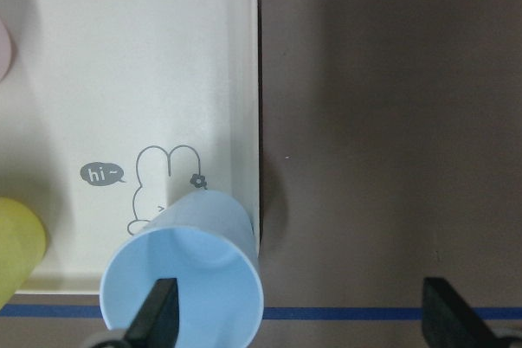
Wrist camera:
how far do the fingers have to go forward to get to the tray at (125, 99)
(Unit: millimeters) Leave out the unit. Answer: 101
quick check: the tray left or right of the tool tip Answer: left
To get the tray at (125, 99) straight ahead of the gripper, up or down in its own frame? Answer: up
